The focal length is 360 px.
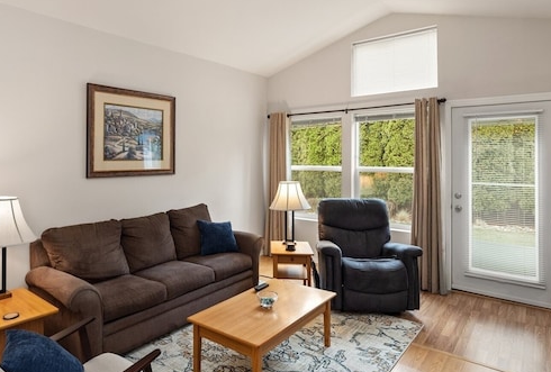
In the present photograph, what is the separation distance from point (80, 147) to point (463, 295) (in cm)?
421

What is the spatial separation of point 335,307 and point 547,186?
239 centimetres

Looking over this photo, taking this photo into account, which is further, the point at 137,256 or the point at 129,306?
the point at 137,256

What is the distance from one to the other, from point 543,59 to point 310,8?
2.35 metres

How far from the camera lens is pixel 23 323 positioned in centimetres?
217

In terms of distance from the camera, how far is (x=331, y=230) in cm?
395

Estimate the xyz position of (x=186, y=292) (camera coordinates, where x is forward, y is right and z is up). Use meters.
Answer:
(3.06, -0.76, -0.91)

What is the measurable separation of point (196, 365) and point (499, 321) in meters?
2.71

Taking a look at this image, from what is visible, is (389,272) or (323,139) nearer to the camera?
(389,272)

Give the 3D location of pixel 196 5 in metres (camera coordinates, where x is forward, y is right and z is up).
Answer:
(3.46, -0.74, 1.68)

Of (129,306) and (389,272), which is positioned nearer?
(129,306)

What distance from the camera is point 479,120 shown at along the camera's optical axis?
153 inches

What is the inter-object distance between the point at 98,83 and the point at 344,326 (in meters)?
3.16

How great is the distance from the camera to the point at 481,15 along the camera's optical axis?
3827 millimetres

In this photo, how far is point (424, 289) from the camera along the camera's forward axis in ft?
13.4

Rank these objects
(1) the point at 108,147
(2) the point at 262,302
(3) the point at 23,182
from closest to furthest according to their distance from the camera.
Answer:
(2) the point at 262,302 → (3) the point at 23,182 → (1) the point at 108,147

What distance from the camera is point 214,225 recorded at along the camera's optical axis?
3.87 metres

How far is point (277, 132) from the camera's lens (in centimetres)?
532

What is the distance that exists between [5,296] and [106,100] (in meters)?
1.88

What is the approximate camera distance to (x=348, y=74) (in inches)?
189

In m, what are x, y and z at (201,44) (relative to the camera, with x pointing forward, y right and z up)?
(4.16, -0.83, 1.59)

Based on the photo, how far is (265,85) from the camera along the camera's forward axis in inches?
218

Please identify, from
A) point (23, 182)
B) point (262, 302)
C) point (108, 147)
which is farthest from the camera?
point (108, 147)
